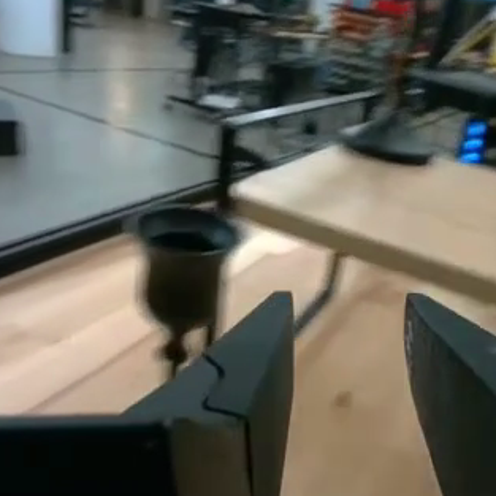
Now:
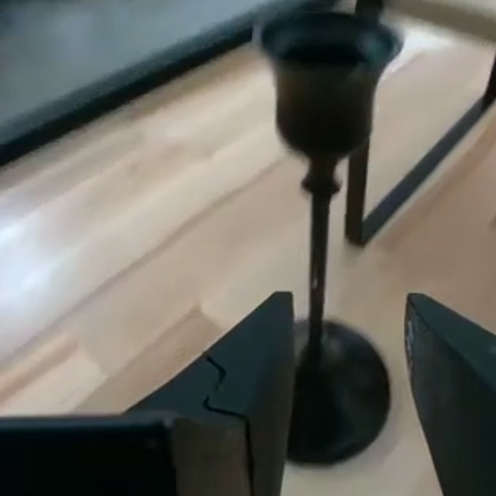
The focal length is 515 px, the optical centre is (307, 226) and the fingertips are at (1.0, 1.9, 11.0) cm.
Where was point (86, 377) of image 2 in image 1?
out of view
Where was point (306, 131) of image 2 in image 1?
[166, 303]
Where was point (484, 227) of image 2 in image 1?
[328, 408]
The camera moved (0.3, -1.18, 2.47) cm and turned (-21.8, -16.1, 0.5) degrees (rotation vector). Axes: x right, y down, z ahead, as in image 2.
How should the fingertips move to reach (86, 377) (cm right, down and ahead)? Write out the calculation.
Same point in image 1: out of view, so can't triangulate
Estimated depth ~ 24.2 cm
Right of the camera ~ -10.5 cm
Down from the camera ~ 7.2 cm
From the fingertips = (right, down, depth) - fingertips = (-10.5, 7.2, 24.2) - (1.0, 1.9, 11.0) = (-11.5, 5.3, 13.2) cm
If I closed now, would that point be between the fingertips? no
